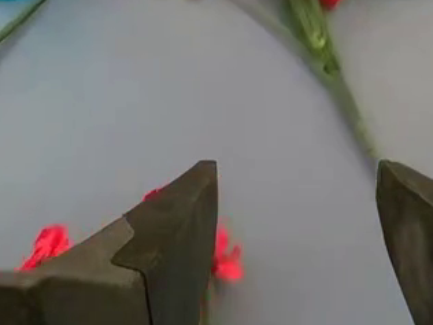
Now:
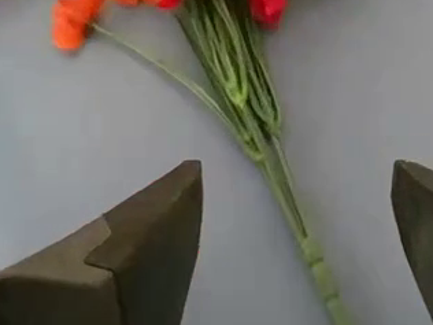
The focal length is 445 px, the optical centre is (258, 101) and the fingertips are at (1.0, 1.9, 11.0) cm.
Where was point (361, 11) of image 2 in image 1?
[383, 10]
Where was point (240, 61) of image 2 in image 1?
[321, 23]
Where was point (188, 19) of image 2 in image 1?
out of view
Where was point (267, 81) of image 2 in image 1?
[333, 40]
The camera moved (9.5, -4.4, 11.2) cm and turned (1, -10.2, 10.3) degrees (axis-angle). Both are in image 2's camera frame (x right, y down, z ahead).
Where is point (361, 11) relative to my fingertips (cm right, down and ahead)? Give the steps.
In image 1: (383, 10)
Lens distortion: small
Corrected for the turn = (383, 10) rotated by (-1, 10.2, -10.3) degrees = (453, -17)
Shift in x = 453 - 361 = 92 px
Pixels from centre = 453 - 258 = 195 px
Depth = (focal length × move right - pixels from centre × move ahead) / shift = (445 × 9.5 - 195 × 11.2) / 92 = (4227.5 - 2184) / 92 = 2043.5 / 92 = 22.2 cm
Right of the camera = (x - centre x) × depth / focal length = (361 - 258) × 22.2 / 445 = 5.1 cm
Down from the camera = (y - centre y) × depth / focal length = (11 - 101) × 22.2 / 445 = -4.5 cm
From the fingertips = (right, down, depth) - fingertips = (5.1, -4.5, 22.2) - (1.0, 1.9, 11.0) = (4.1, -6.4, 11.2) cm
Between the fingers? no
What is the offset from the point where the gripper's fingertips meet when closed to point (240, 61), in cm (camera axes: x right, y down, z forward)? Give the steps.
In image 1: (321, 23)
Lens distortion: small
Corrected for the turn = (321, 23) rotated by (-1, 10.2, -10.3) degrees = (389, 10)
Shift in x = 389 - 240 = 149 px
Pixels from centre = 389 - 258 = 131 px
Depth = (focal length × move right - pixels from centre × move ahead) / shift = (445 × 9.5 - 131 × 11.2) / 149 = (4227.5 - 1467.2) / 149 = 2760.3 / 149 = 18.5 cm
Right of the camera = (x - centre x) × depth / focal length = (240 - 258) × 18.5 / 445 = -0.7 cm
Down from the camera = (y - centre y) × depth / focal length = (61 - 101) × 18.5 / 445 = -1.7 cm
From the fingertips = (right, down, depth) - fingertips = (-0.7, -1.7, 18.5) - (1.0, 1.9, 11.0) = (-1.7, -3.6, 7.5) cm
Between the fingers? no
